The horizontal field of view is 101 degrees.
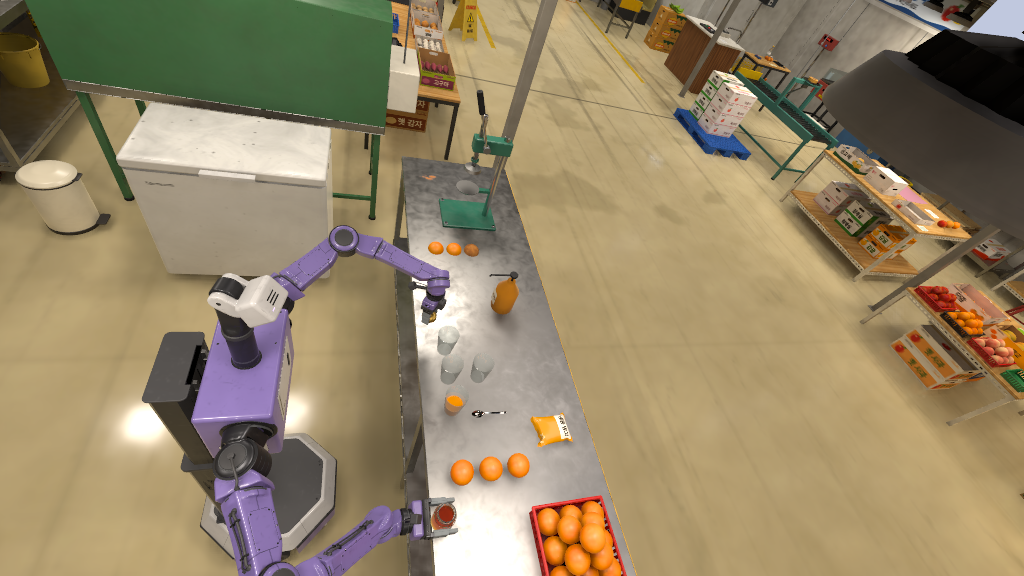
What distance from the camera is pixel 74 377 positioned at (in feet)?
6.89

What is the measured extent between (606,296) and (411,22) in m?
3.62

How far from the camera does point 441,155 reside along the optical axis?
4.26m

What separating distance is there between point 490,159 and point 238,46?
98.59 inches

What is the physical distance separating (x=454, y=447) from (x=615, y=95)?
6.60 m

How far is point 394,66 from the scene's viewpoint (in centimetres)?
259.5

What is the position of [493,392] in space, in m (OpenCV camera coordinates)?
(-0.073, 0.411, 1.683)

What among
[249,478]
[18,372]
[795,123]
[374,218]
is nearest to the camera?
[249,478]

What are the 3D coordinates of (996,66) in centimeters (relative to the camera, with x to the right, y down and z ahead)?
(40.1, -18.3, 35.4)

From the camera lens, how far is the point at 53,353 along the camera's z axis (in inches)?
84.35

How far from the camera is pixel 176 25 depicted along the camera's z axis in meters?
2.18

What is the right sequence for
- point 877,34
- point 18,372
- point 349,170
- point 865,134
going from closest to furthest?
point 865,134, point 18,372, point 349,170, point 877,34

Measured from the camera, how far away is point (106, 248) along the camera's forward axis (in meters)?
2.59

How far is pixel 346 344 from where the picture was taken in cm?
263.1

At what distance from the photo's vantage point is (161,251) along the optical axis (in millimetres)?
2425

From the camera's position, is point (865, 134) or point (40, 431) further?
point (40, 431)

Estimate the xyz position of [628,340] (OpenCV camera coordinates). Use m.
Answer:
(0.909, 0.410, 3.336)

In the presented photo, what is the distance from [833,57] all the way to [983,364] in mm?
7816

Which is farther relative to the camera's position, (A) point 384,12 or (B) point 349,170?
(B) point 349,170

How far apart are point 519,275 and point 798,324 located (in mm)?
3384

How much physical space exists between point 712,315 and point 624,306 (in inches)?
35.38

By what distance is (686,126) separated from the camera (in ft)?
21.89

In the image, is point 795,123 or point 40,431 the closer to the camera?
point 40,431
